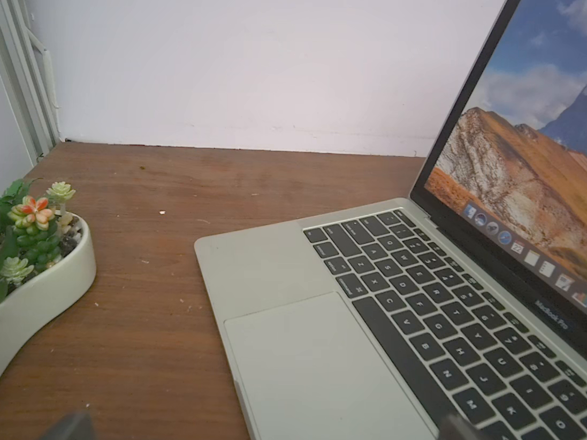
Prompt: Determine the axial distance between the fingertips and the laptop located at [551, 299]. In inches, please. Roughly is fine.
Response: 6 inches.

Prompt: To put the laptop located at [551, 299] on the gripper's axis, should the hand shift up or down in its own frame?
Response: Down.

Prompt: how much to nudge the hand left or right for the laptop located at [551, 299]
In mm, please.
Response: 211 millimetres right.

